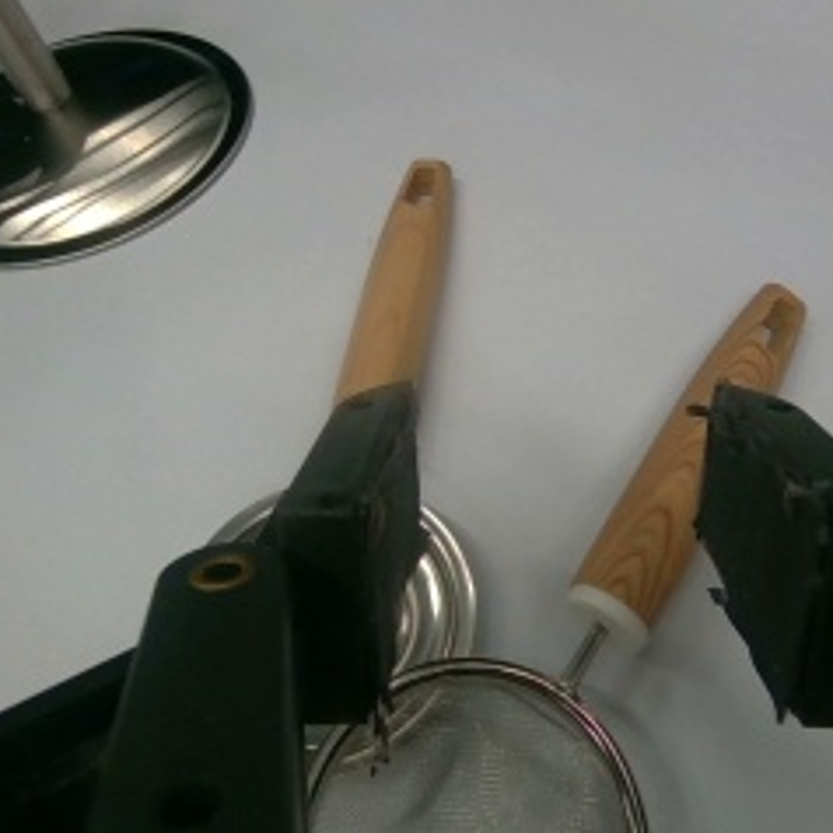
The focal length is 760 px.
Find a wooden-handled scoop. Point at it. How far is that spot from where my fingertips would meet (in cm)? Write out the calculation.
Where the fingertips would meet: pixel (545, 456), depth ≈ 11.2 cm
Wooden-handled scoop: pixel (390, 327), depth ≈ 22.3 cm
Forward = object depth − fingertip depth = 22.3 − 11.2 = 11.1 cm
Right of the fingertips ≈ -3.7 cm
Down from the fingertips ≈ -3.1 cm
Total distance = √(forward² + right² + down²) = √(11.1² + (-3.7)² + (-3.1)²) = 12.1 cm
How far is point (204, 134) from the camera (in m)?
0.301
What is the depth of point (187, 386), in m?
0.240
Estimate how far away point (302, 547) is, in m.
0.074
